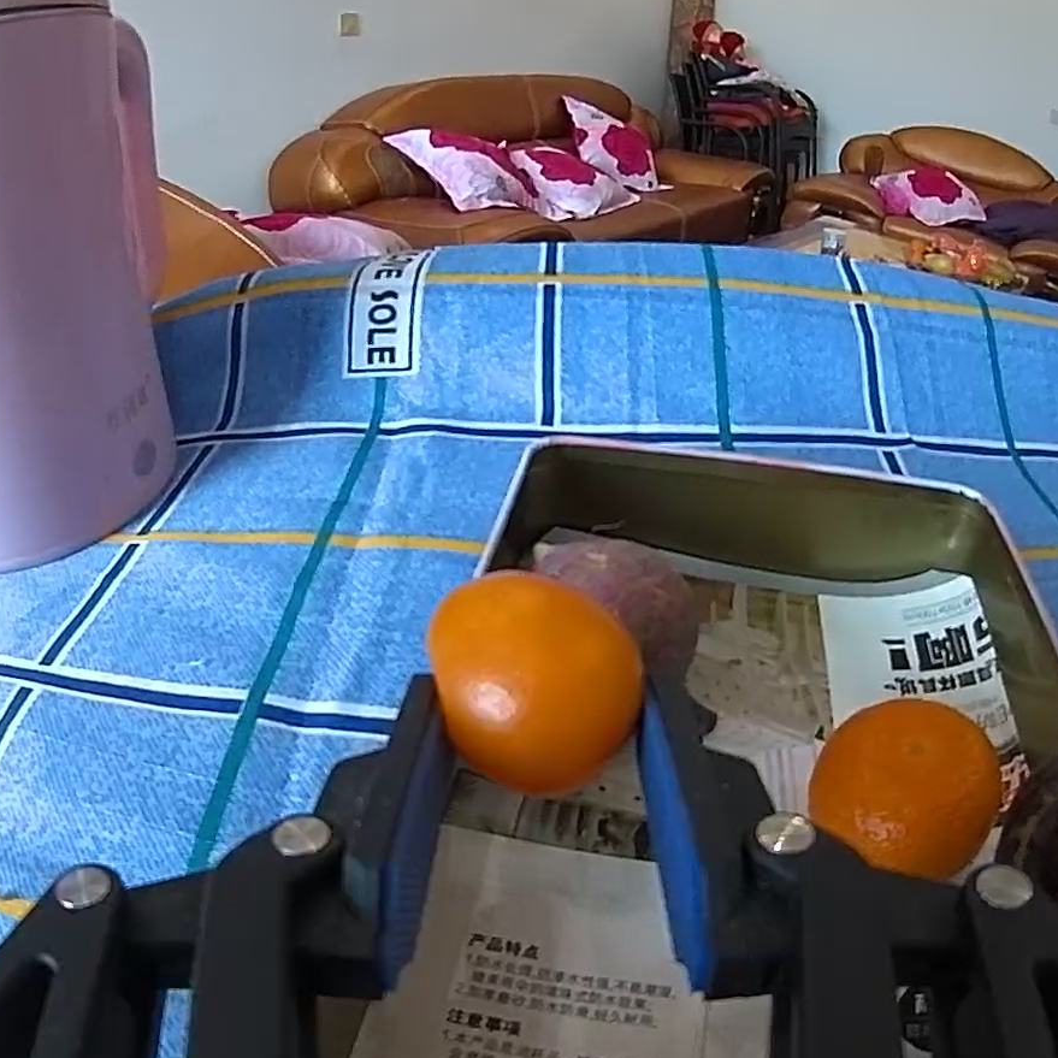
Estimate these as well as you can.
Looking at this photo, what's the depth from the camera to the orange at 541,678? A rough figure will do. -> 10 centimetres.
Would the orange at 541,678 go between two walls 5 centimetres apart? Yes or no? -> Yes.
